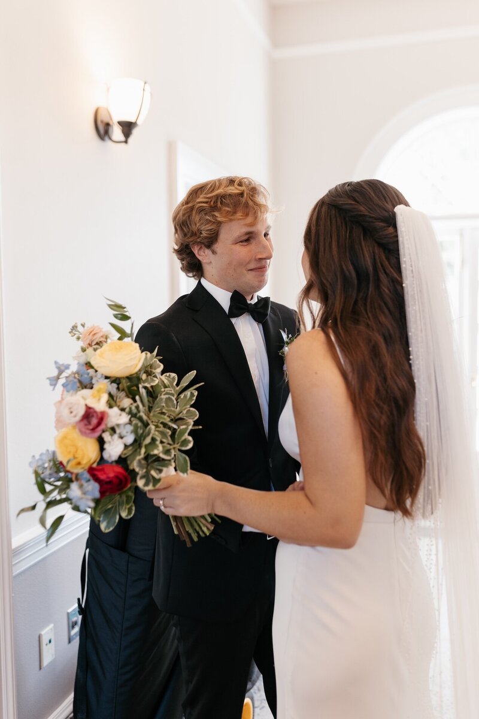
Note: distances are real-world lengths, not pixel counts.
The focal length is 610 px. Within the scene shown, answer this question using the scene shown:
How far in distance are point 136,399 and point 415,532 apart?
68 centimetres

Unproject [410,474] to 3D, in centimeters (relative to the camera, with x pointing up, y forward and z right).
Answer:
(-23, 122, 34)

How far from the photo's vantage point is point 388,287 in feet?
4.07

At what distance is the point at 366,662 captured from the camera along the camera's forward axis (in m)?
1.28

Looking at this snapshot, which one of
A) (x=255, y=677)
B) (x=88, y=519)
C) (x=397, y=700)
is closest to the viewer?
(x=397, y=700)

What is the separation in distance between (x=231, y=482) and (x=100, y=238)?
3.77 feet

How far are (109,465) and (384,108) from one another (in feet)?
14.8

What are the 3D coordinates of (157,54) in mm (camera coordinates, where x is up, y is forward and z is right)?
(1420, 2834, -384)

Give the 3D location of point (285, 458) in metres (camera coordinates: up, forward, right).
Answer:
(-0.29, 1.79, 0.13)

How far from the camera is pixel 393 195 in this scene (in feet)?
4.22

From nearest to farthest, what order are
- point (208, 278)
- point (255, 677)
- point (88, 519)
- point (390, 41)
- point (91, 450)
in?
point (91, 450), point (208, 278), point (88, 519), point (255, 677), point (390, 41)

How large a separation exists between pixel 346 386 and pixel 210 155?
2.72 metres

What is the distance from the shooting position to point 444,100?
15.4 feet

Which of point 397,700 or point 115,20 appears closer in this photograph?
point 397,700

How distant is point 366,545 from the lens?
131 centimetres

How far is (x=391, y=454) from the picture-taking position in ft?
3.93

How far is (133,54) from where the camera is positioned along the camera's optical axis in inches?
103

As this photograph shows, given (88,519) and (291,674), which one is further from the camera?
(88,519)

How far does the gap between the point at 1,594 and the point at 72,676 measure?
2.15 feet

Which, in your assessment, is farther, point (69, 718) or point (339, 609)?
point (69, 718)

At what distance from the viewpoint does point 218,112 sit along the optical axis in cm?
369

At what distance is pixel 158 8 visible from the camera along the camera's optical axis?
9.35 ft

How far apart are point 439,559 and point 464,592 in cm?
9
